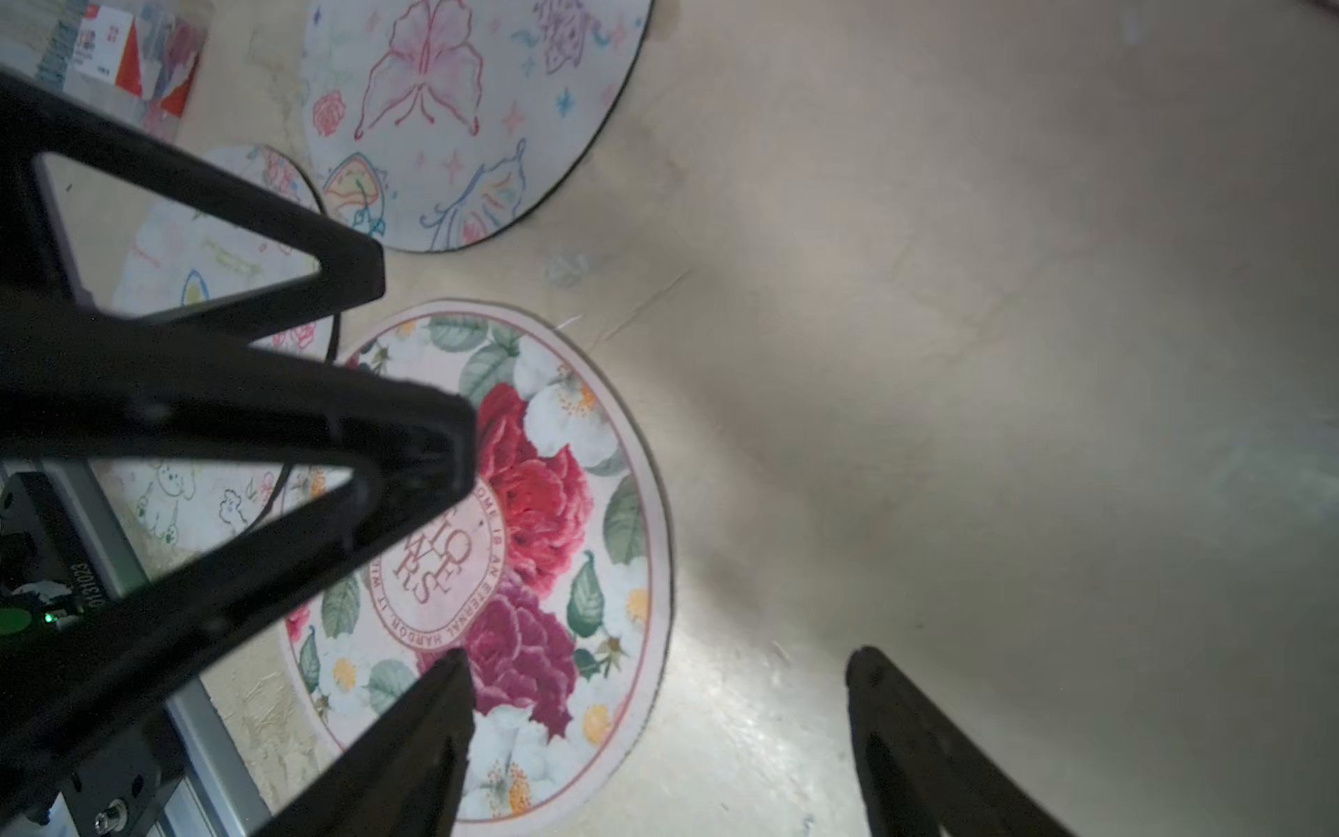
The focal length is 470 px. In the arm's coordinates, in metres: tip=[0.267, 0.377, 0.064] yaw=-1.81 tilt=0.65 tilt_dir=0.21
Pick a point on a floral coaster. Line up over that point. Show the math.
Floral coaster: at (192, 259)
Going straight down, the gripper lands at: (716, 613)
Error right in the picture ≈ -0.264 m
Error up in the picture ≈ 0.136 m
Picture right, in the arm's axes = (cos(yaw), sin(yaw)) = (cos(-1.81), sin(-1.81)) = (-0.237, -0.972)
Picture up, in the arm's axes = (-sin(yaw), cos(yaw)) = (0.972, -0.237)
Move = error right · picture right + error up · picture up = -0.264 · (-0.237, -0.972) + 0.136 · (0.972, -0.237) = (0.195, 0.224) m
New position = tip + move = (0.267, 0.377) + (0.195, 0.224) = (0.462, 0.601) m
Distance to move = √(0.195² + 0.224²) = 0.297 m
Lined up before moving (within 0.02 m)? 0.297 ≥ 0.02, so no
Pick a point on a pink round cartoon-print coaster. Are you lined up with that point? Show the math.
Pink round cartoon-print coaster: at (457, 97)
Going straight down, the gripper lands at: (716, 613)
Error right in the picture ≈ -0.100 m
Error up in the picture ≈ 0.175 m
Picture right, in the arm's axes = (cos(yaw), sin(yaw)) = (cos(-1.81), sin(-1.81)) = (-0.237, -0.972)
Picture up, in the arm's axes = (-sin(yaw), cos(yaw)) = (0.972, -0.237)
Move = error right · picture right + error up · picture up = -0.100 · (-0.237, -0.972) + 0.175 · (0.972, -0.237) = (0.194, 0.056) m
New position = tip + move = (0.267, 0.377) + (0.194, 0.056) = (0.461, 0.433) m
Distance to move = √(0.194² + 0.056²) = 0.202 m
Lined up (within 0.02 m)? 0.202 ≥ 0.02, so no
